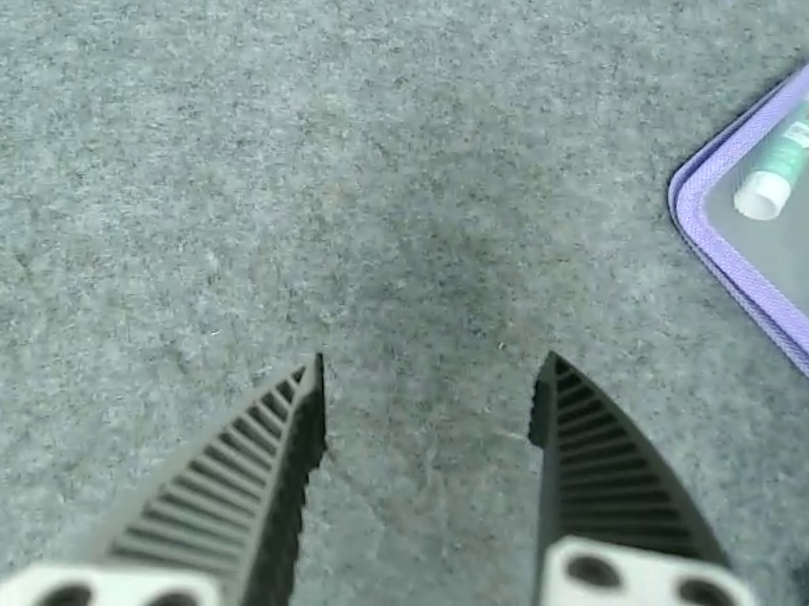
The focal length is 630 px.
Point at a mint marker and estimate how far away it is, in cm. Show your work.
Position in the image: (788, 146)
Edges: (767, 138), (807, 160)
Size in pixels = sqrt((807 - 767)**2 + (160 - 138)**2) = 46 px
True size ~ 2.1 cm
Depth = focal length * true size / size in pixels = 630 * 2.1 / 46 = 28.8 cm
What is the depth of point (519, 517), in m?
0.257
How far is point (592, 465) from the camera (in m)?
0.097
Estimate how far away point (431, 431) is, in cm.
26.1
